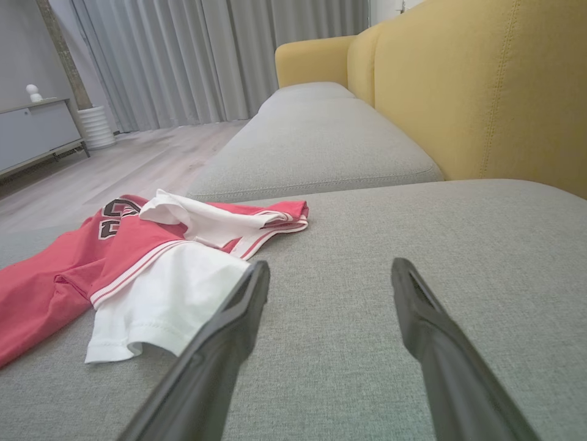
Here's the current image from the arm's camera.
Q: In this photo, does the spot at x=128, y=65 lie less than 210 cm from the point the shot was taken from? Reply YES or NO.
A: NO
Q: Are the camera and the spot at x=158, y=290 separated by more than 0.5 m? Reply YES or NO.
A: NO
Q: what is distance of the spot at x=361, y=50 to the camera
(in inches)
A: 69.9 in
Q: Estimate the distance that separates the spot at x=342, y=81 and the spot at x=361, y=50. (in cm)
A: 89.0 cm
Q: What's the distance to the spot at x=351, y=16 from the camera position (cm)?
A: 322.8 cm
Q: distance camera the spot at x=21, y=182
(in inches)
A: 96.7 in
